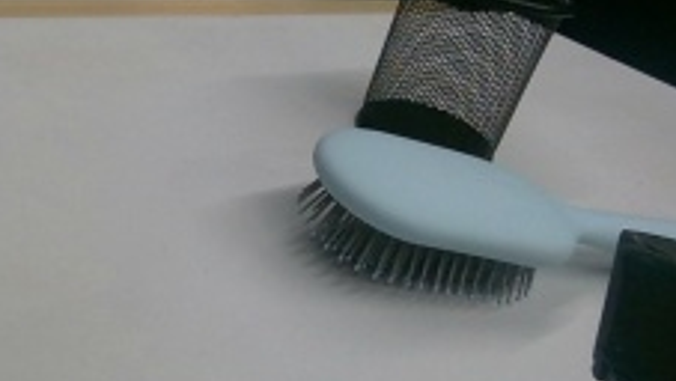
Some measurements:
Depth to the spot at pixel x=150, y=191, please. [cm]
27.9 cm.

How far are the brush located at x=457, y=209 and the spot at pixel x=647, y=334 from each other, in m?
0.171 m.

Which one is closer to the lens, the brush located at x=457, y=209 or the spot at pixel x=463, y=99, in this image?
The brush located at x=457, y=209.

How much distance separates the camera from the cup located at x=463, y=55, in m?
0.344 m.

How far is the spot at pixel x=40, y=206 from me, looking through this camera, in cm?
24.6 cm.

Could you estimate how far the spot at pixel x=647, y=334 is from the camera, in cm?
8.8 cm.

